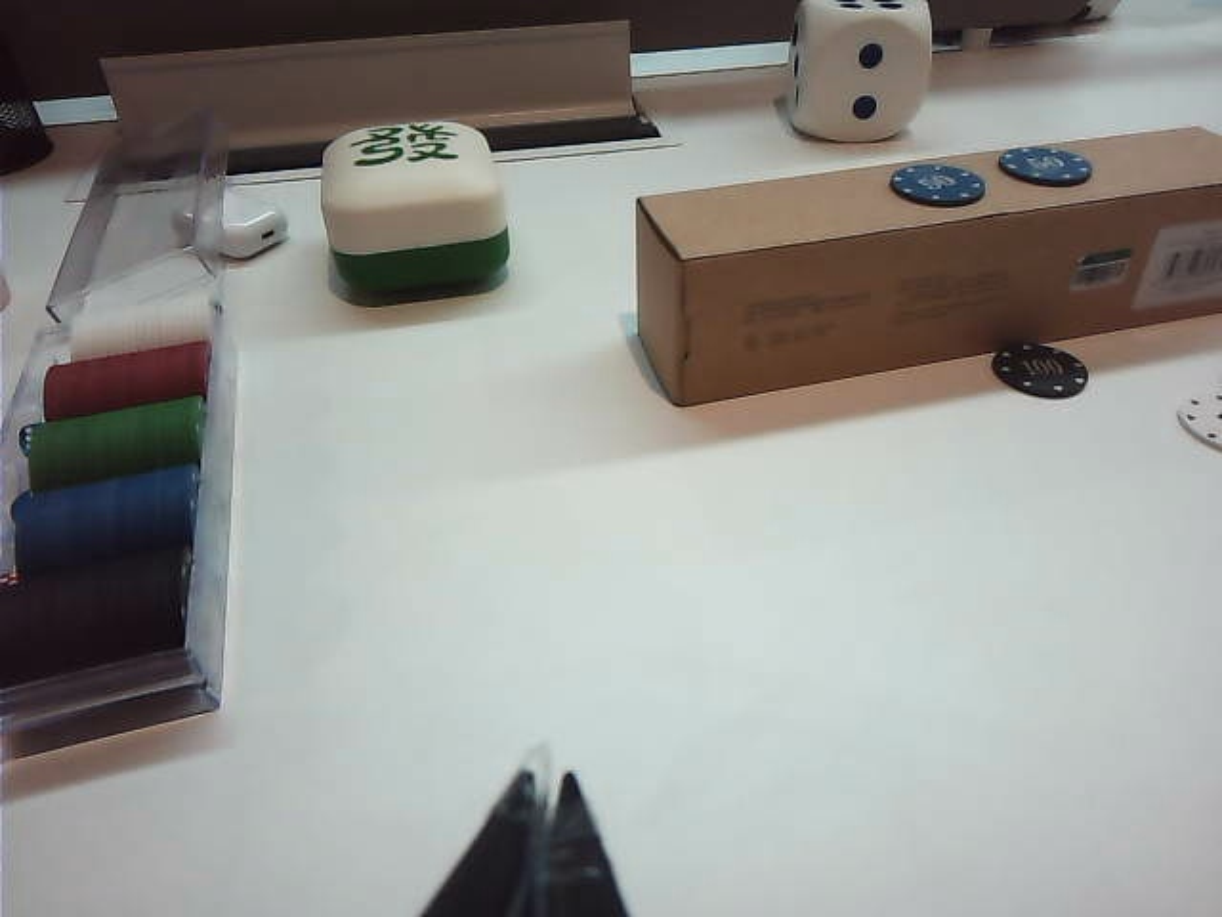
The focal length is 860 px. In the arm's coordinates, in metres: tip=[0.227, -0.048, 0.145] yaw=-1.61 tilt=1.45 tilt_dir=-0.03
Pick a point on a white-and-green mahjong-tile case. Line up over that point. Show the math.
White-and-green mahjong-tile case: at (415, 211)
Spot straight below the gripper: below the picture
Gap right in the picture ~ -0.099 m
Gap up in the picture ~ 0.343 m
Picture right, in the arm's axes = (cos(yaw), sin(yaw)) = (cos(-1.61), sin(-1.61)) = (-0.039, -0.999)
Picture up, in the arm's axes = (-sin(yaw), cos(yaw)) = (0.999, -0.039)
Move = gap right * picture right + gap up * picture up = -0.099 * (-0.039, -0.999) + 0.343 * (0.999, -0.039) = (0.347, 0.086) m
New position = tip + move = (0.227, -0.048) + (0.347, 0.086) = (0.574, 0.038) m
Length of the move = sqrt(0.347**2 + 0.086**2) = 0.357 m
Already lined up (within 0.02 m)? 0.357 >= 0.02, so no
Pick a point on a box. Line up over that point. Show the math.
Box: at (917, 287)
Spot straight below the gripper: below the picture
Gap right in the picture ~ 0.122 m
Gap up in the picture ~ 0.282 m
Picture right, in the arm's axes = (cos(yaw), sin(yaw)) = (cos(-1.61), sin(-1.61)) = (-0.039, -0.999)
Picture up, in the arm's axes = (-sin(yaw), cos(yaw)) = (0.999, -0.039)
Move = gap right * picture right + gap up * picture up = 0.122 * (-0.039, -0.999) + 0.282 * (0.999, -0.039) = (0.277, -0.133) m
New position = tip + move = (0.227, -0.048) + (0.277, -0.133) = (0.504, -0.181) m
Length of the move = sqrt(0.277**2 + (-0.133)**2) = 0.307 m
Already lined up (within 0.02 m)? 0.307 >= 0.02, so no
